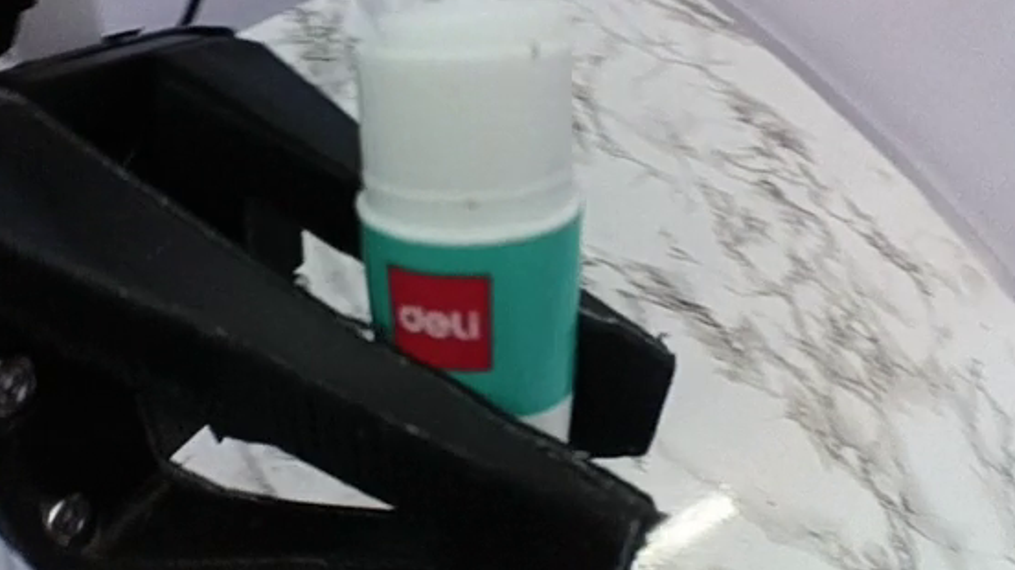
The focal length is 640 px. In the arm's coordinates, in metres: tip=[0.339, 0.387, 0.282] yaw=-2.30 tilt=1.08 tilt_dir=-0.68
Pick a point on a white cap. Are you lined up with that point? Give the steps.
White cap: at (462, 78)
Going straight down, the gripper lands at: (460, 534)
Error right in the image: about 0.007 m
Error up in the image: about 0.024 m
Image right, in the arm's axes = (cos(yaw), sin(yaw)) = (cos(-2.30), sin(-2.30)) = (-0.666, -0.746)
Image up, in the arm's axes = (-sin(yaw), cos(yaw)) = (0.746, -0.666)
Move = error right * image right + error up * image up = 0.007 * (-0.666, -0.746) + 0.024 * (0.746, -0.666) = (0.013, -0.021) m
Goal = tip + move = (0.339, 0.387) + (0.013, -0.021) = (0.352, 0.366) m
Distance to move = sqrt(0.013^2 + (-0.021)^2) = 0.025 m
Lined up (within 0.02 m)? 0.025 >= 0.02, so no
